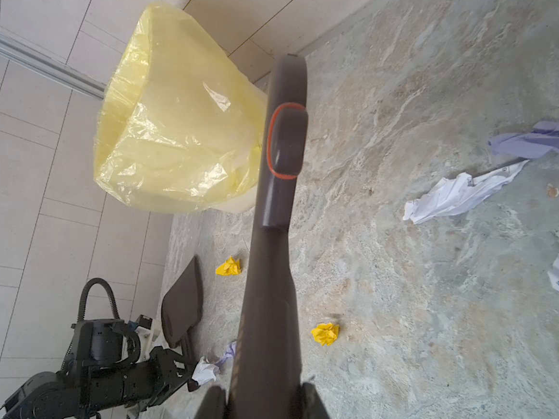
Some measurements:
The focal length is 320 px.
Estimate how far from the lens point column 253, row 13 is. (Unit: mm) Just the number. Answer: 581
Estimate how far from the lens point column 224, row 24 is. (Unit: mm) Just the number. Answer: 609
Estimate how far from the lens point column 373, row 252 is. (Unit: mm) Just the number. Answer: 407
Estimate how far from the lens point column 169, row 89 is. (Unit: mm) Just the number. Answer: 384
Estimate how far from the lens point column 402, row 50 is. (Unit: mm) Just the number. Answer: 453
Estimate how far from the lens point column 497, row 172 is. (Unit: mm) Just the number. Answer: 320
